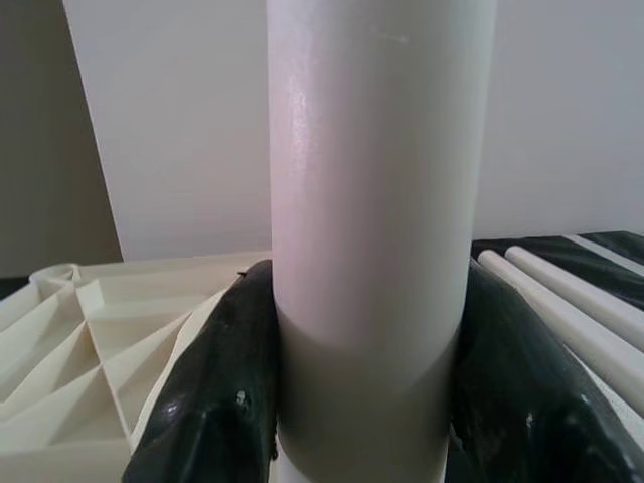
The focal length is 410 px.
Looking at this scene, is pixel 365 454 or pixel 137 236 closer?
pixel 365 454

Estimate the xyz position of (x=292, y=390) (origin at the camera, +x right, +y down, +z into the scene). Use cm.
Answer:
(-0.5, 2.7, 7.1)

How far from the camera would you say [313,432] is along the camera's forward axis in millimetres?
71

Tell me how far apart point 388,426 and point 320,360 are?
0.016 meters

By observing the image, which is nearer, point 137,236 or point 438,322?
point 438,322

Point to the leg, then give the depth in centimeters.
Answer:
(377, 201), 5.9 centimeters

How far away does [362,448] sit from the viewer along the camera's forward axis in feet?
0.227

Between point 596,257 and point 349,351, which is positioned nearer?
point 349,351

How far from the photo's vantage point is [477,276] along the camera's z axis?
7.3 centimetres

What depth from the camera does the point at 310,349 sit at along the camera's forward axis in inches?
2.60

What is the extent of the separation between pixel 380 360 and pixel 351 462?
0.072ft

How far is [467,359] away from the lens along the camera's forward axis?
0.065m

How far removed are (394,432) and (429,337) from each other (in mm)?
18

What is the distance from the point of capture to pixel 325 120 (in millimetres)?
59

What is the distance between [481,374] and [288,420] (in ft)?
0.116

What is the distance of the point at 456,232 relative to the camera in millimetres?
63

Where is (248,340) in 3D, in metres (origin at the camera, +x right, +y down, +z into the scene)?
(-0.011, 0.016, 0.062)

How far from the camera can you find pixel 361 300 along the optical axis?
0.061 meters
